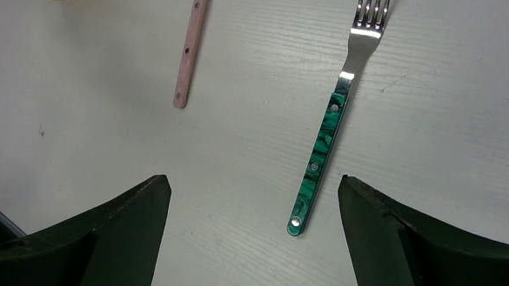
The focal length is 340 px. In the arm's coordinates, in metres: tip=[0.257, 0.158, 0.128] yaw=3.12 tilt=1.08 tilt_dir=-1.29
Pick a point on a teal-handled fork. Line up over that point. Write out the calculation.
Teal-handled fork: pixel (370, 21)
Spot straight below the gripper: (337, 183)
Error right in the picture ≈ 0.031 m
Error up in the picture ≈ 0.121 m
Picture right, in the arm's axes = (cos(yaw), sin(yaw)) = (cos(3.12), sin(3.12)) = (-1.000, 0.022)
Picture up, in the arm's axes = (-sin(yaw), cos(yaw)) = (-0.022, -1.000)
Move = error right × picture right + error up × picture up = 0.031 × (-1.000, 0.022) + 0.121 × (-0.022, -1.000) = (-0.034, -0.120) m
New position = tip + move = (0.257, 0.158) + (-0.034, -0.120) = (0.223, 0.038) m
Distance to move = √((-0.034)² + (-0.120)²) = 0.125 m
Already lined up (within 0.02 m)? 0.125 ≥ 0.02, so no
